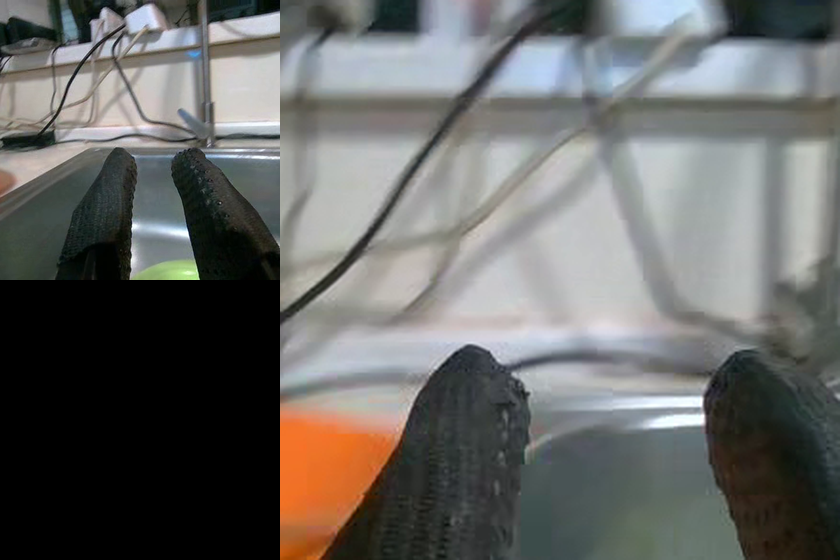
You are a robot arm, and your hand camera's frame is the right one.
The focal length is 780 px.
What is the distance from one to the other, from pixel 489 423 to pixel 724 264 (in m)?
0.516

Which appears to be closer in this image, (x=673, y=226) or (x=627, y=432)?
(x=627, y=432)

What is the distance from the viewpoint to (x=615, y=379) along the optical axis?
557 mm

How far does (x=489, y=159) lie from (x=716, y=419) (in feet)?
1.552

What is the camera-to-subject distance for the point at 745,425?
0.284 feet

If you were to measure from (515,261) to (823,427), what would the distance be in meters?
0.498

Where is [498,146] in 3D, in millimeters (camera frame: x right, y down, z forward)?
(-43, -94, 552)

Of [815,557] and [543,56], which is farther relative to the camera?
[543,56]

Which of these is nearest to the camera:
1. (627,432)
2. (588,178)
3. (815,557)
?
(815,557)

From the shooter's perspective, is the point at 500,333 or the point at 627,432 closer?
the point at 627,432

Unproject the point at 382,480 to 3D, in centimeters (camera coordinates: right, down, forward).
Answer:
(-1.7, 1.9, 7.3)

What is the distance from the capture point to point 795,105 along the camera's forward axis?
1.828 ft

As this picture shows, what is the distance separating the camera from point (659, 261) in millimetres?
577

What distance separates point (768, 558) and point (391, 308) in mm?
510

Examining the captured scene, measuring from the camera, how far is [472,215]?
557mm

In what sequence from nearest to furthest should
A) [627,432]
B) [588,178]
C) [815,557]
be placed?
[815,557]
[627,432]
[588,178]

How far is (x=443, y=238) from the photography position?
55.5 centimetres

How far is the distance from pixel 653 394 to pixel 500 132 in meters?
0.211

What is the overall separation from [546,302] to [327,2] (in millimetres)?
254

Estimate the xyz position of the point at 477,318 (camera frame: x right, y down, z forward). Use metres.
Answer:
(-0.061, 0.029, 0.574)

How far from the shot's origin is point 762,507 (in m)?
0.080

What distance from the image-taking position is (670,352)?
573 mm

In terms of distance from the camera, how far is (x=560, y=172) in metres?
0.562
